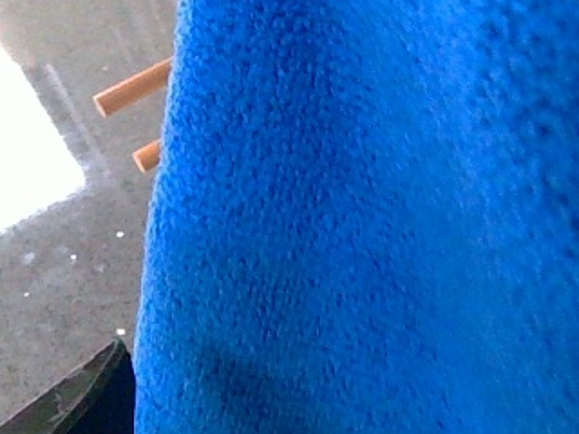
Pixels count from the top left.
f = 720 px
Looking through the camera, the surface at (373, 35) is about 7.8 cm away.
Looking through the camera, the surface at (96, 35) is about 99.1 cm away.
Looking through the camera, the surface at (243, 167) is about 9.1 cm away.
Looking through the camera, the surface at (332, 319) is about 9.6 cm away.
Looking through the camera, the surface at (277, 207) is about 9.2 cm away.
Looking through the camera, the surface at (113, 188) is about 68.6 cm away.
